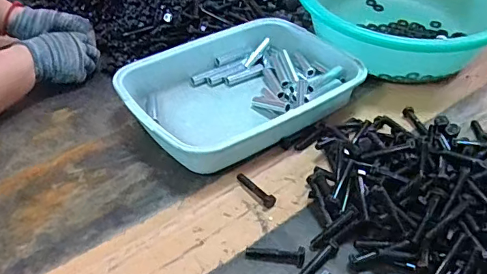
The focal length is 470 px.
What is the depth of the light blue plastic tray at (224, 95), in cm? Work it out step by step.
Edge pixels: (155, 142), (345, 52)
Physical span ~ 30.3 cm
Span in pixels = sqrt((345 - 155)**2 + (142 - 52)**2) = 210 px
Depth = focal length * physical span / span in pixels = 470 * 30.3 / 210 = 67.8 cm
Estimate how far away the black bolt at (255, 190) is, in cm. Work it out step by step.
Edge pixels: (236, 177), (274, 205)
Physical span ~ 5.6 cm
Span in pixels = sqrt((274 - 236)**2 + (205 - 177)**2) = 47 px
Depth = focal length * physical span / span in pixels = 470 * 5.6 / 47 = 56.0 cm
